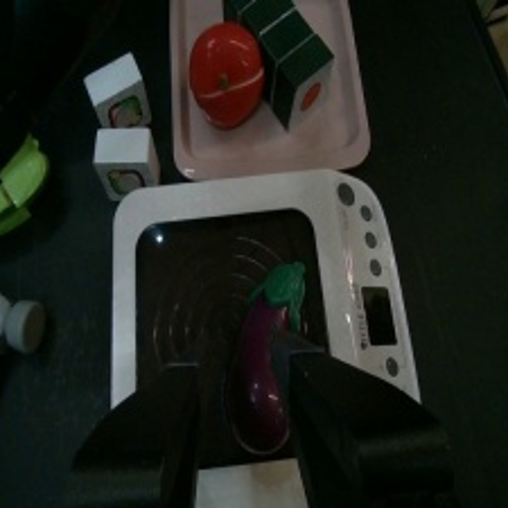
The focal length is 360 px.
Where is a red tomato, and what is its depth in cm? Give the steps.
Location: (226, 68)
Endpoints: (190, 75), (265, 75)
Apparent span = 265 - 190 = 75 px
Physical span ~ 5.7 cm
Distance from the camera = focal length * physical span / apparent span = 360 * 5.7 / 75 = 27.4 cm
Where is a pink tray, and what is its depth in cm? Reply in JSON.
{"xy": [184, 114], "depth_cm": 29.3}
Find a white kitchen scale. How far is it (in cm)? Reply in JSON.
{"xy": [346, 339], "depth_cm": 21.3}
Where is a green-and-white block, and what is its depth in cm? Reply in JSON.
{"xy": [290, 57], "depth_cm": 26.3}
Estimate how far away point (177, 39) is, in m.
0.310
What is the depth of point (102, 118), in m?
0.268
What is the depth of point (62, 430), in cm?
23.4
